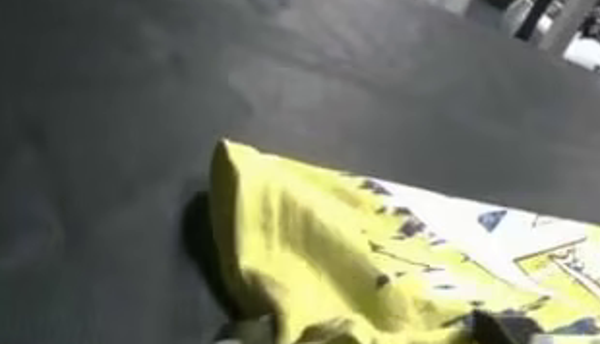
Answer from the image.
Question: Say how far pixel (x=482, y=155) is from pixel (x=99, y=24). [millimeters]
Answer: 239

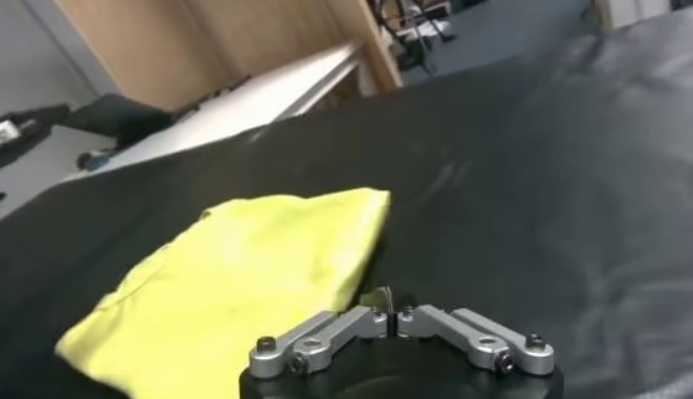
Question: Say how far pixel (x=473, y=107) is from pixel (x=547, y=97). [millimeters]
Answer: 75

